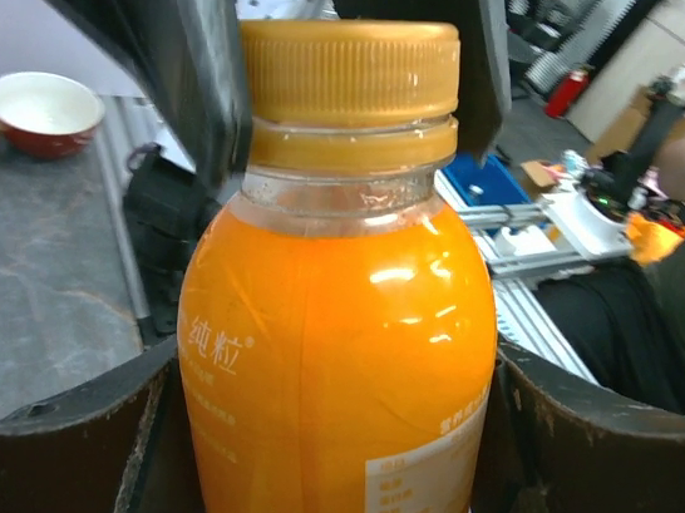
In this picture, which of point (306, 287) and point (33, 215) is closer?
point (306, 287)

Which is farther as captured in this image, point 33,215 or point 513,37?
point 513,37

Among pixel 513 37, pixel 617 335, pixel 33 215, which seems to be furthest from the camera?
pixel 513 37

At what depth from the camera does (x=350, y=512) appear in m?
0.079

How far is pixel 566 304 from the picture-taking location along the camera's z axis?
2.788ft

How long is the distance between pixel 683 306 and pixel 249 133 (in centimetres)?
102.7

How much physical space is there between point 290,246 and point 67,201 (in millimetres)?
580

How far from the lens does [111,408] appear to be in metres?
0.075

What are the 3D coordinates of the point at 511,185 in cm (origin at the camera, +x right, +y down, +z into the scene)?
(60.7, -25.7, 175.7)

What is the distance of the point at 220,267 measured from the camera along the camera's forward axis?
0.264ft

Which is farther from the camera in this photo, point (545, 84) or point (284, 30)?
point (545, 84)

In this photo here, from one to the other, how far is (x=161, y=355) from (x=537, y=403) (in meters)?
0.073

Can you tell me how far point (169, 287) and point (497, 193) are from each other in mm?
1515

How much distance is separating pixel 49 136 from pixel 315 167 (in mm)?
574

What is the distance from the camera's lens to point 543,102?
3.952 m

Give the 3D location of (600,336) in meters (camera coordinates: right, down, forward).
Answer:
(0.452, 0.141, 0.855)

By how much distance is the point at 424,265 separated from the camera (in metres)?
0.079

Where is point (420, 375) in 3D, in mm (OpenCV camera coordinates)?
(12, 18, 75)

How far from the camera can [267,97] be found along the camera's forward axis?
0.075m

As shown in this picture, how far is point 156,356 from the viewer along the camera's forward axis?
10.0 centimetres

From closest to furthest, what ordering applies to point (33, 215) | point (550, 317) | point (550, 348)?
1. point (33, 215)
2. point (550, 348)
3. point (550, 317)

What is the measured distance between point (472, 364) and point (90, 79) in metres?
0.752

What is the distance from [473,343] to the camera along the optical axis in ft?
0.269
